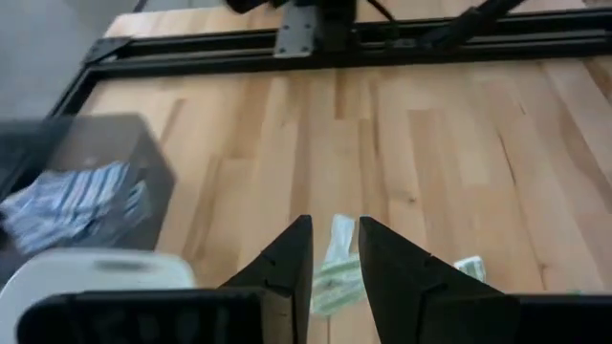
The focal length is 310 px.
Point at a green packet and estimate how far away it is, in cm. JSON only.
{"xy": [336, 266], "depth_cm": 27.8}
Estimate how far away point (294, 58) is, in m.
0.419
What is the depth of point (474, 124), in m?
0.349
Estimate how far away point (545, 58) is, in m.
0.394
